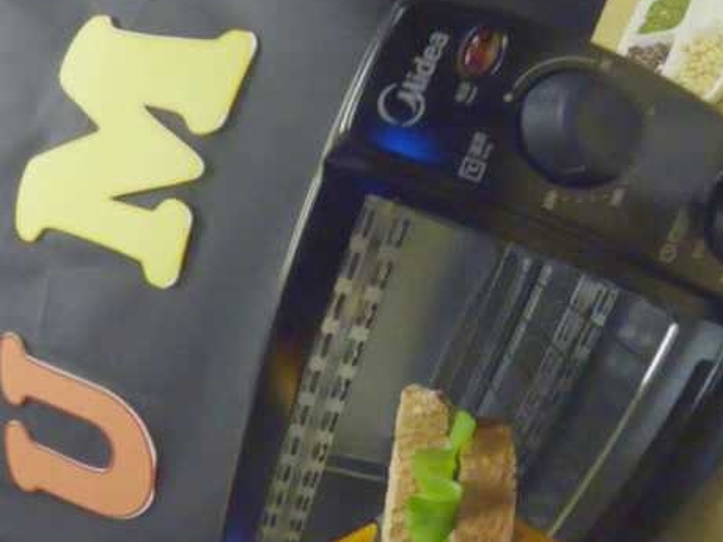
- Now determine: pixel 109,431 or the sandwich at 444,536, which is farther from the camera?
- pixel 109,431
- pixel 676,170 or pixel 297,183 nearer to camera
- pixel 676,170
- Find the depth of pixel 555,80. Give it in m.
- roughly 0.109 m
